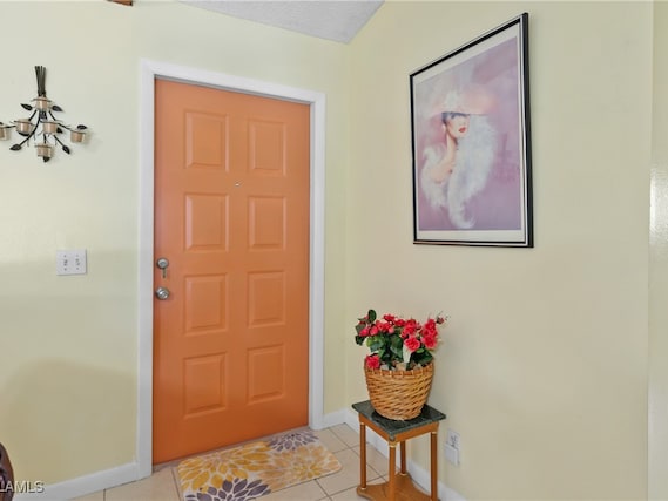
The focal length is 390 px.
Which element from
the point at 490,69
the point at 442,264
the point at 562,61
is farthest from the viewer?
the point at 442,264

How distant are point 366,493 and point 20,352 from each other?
5.36 ft

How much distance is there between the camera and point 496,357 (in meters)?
1.47

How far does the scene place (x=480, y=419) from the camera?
1.54 meters

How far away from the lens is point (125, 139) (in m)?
1.84

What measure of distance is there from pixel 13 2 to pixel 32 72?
28cm

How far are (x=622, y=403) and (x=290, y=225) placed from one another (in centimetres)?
173

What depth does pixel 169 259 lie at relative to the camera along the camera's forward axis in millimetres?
1998

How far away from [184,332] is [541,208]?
1764 mm

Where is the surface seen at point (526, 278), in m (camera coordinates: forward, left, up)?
(1.35, -0.68, -0.10)

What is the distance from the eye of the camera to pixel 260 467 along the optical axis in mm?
1966

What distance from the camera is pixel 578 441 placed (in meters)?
1.20

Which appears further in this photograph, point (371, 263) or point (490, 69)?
point (371, 263)

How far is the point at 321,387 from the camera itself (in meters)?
2.36

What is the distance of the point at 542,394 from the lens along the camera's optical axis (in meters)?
1.30

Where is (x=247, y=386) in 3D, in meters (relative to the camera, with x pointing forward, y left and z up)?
(2.22, 0.50, -0.78)

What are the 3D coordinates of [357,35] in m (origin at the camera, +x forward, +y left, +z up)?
(2.33, -0.14, 1.30)

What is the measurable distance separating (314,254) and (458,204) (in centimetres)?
101

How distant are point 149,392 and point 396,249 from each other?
1.42m

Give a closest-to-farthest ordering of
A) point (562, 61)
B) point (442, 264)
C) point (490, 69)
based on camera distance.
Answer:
1. point (562, 61)
2. point (490, 69)
3. point (442, 264)

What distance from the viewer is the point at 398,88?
198cm

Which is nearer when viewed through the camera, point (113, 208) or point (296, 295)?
point (113, 208)

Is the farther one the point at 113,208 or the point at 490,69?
the point at 113,208
